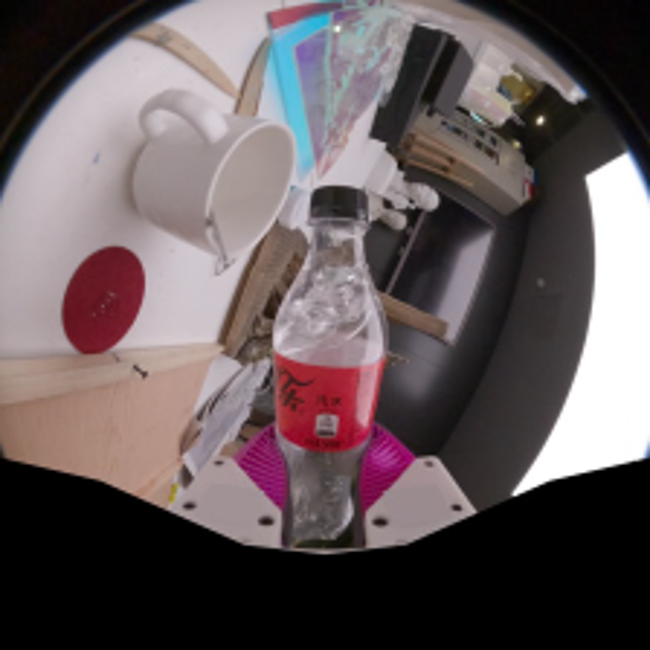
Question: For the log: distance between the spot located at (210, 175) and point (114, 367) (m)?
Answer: ~0.17 metres

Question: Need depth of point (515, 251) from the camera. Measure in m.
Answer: ~2.39 metres

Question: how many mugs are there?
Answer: just one

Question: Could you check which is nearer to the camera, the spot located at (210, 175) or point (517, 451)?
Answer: The spot located at (210, 175)

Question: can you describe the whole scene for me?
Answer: it's a fisheye view of an indoor space, with a white mug and a dark red disc on a white surface to the left. a clear plastic bottle with a red label and black cap is in the middle, in front of the gripper's pink ridged fingers. behind it there are some shiny colorful sheets, a dark screen-like panel and a dark wall or floor beside a bright white area.

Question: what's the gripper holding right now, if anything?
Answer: it's holding a clear plastic bottle with a red label and a black cap.

